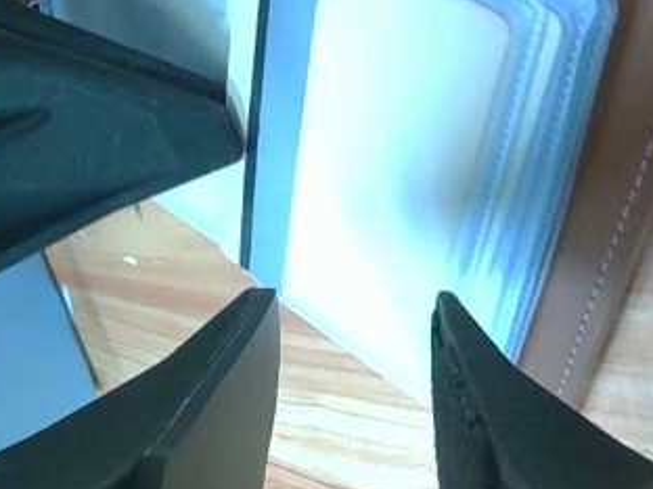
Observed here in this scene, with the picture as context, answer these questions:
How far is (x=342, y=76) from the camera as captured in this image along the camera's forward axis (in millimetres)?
155

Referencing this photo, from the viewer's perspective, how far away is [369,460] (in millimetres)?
240

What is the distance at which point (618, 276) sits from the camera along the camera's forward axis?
0.482 feet

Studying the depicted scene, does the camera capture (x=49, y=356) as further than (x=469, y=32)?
Yes

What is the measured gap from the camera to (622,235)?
141 mm

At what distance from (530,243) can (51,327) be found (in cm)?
23.2

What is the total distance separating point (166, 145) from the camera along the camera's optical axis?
174mm

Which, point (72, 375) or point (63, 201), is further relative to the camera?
point (72, 375)

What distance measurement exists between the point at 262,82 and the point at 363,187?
2.7cm

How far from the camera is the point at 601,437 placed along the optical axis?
86 mm

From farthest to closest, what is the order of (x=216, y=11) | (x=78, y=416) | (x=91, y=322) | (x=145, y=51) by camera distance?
(x=91, y=322), (x=145, y=51), (x=216, y=11), (x=78, y=416)

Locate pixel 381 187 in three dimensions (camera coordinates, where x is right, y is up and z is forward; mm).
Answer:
(10, 10, 161)

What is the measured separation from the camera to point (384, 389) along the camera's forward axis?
21.8 centimetres

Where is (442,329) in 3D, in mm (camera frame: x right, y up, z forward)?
(16, -11, 124)

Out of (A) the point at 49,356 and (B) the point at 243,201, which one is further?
(A) the point at 49,356

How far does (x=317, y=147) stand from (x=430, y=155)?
2.5 centimetres

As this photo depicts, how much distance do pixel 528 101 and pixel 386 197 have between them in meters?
0.037

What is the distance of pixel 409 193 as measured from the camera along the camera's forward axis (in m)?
0.158

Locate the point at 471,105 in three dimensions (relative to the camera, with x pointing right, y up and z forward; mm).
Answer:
(23, 22, 141)

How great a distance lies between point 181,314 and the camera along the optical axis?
27.6cm

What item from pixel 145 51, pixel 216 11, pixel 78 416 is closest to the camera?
pixel 78 416

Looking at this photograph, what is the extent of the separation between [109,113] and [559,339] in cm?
9.2
